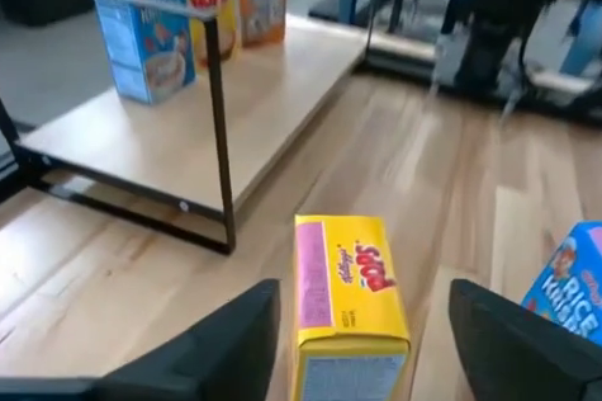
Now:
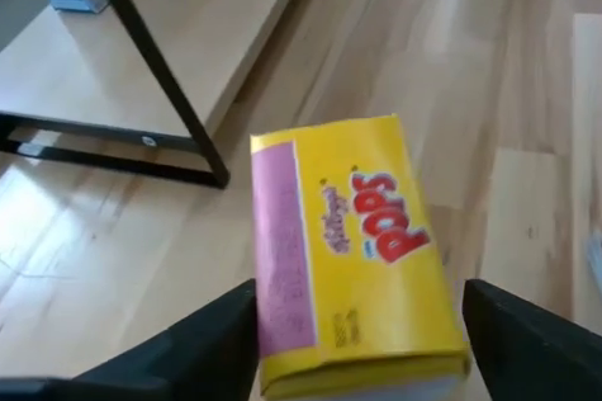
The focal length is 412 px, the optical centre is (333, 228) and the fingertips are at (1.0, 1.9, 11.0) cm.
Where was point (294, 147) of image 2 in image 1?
[323, 225]
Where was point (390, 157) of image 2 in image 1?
[377, 239]
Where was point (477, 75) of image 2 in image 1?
[429, 211]
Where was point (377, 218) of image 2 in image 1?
[368, 269]
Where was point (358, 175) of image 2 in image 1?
[359, 245]
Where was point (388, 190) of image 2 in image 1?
[375, 256]
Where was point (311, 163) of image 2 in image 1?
[332, 234]
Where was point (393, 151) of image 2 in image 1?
[379, 236]
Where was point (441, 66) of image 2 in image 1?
[405, 200]
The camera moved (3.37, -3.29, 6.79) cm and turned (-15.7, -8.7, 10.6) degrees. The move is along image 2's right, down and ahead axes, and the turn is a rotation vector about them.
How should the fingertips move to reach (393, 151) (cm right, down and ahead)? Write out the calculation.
Match in image 1: (379, 236)
Lens distortion: small
Corrected for the turn = (379, 236) rotated by (15.7, 8.7, -10.6) degrees = (437, 104)
Parallax in y = 104 - 151 = -47 px
Pixels from centre = 104 - 228 = -124 px
Depth = (focal length * move down - pixels from centre * move ahead) / parallax = (412 * (-3.29) - (-124) * 6.79) / (-47) = (-1355.48 - (-841.96)) / (-47) = -513.52 / (-47) = 10.9 cm
Right of the camera = (x - centre x) * depth / focal length = (393 - 333) * 10.9 / 412 = 1.6 cm
Down from the camera = (y - centre y) * depth / focal length = (151 - 228) * 10.9 / 412 = -2.0 cm
Offset = (right, down, depth) - fingertips = (1.6, -2.0, 10.9) - (1.0, 1.9, 11.0) = (0.6, -3.9, -0.1) cm
Between the fingers? no
